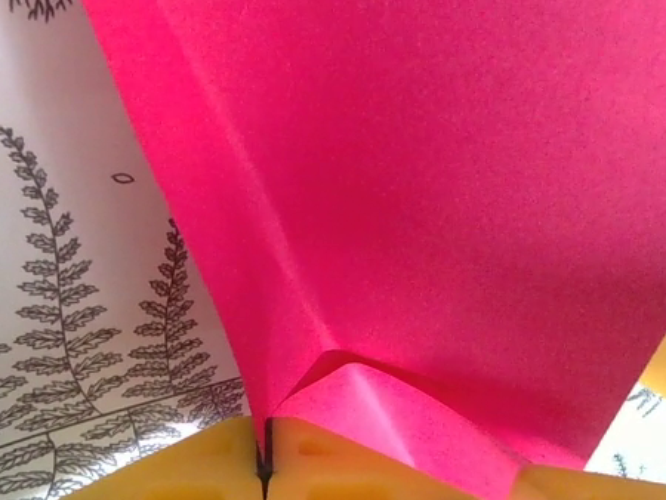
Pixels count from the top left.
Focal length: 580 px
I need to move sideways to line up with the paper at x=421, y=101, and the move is 0.9 in right.
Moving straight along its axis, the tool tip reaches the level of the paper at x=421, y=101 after 0.8 in.
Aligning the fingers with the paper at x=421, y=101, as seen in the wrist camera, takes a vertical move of 2.0 in up.
